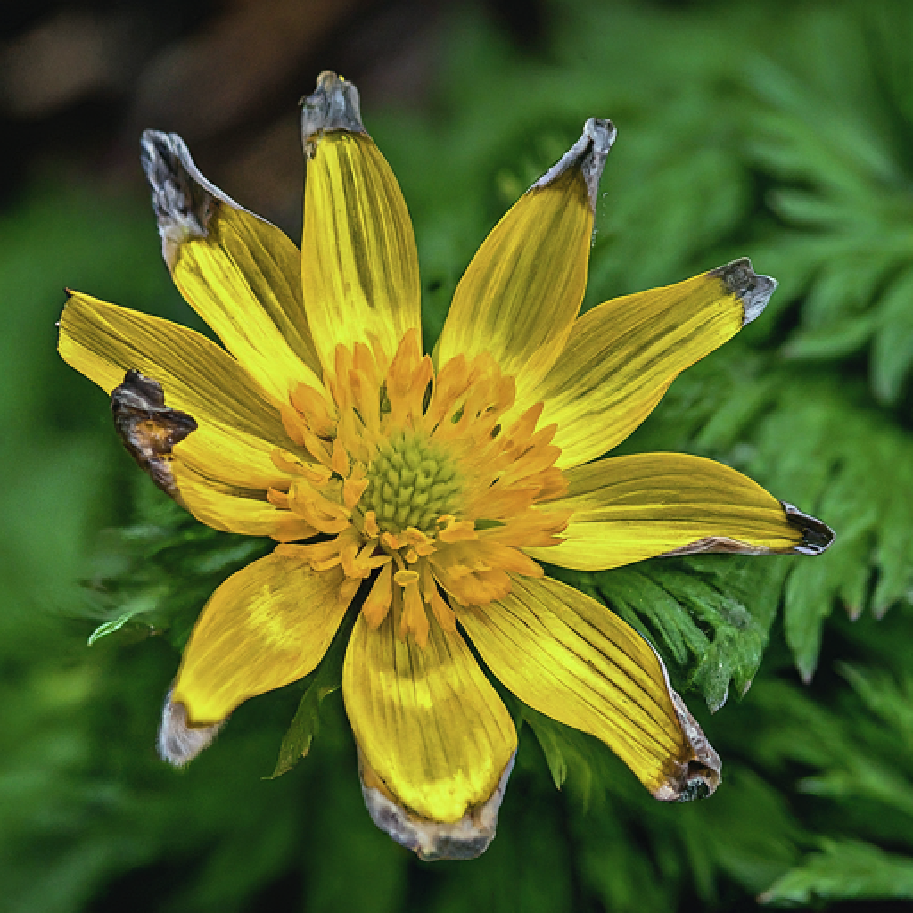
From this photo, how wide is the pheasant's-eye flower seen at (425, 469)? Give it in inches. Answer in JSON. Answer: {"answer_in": 1.8}
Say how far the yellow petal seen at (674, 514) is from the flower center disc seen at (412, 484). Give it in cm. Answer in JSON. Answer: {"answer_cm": 1.5}
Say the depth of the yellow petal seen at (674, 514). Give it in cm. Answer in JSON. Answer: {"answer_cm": 8.4}
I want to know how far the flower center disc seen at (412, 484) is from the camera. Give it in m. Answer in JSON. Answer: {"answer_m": 0.086}
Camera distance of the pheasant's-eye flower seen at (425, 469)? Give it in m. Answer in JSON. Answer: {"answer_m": 0.087}
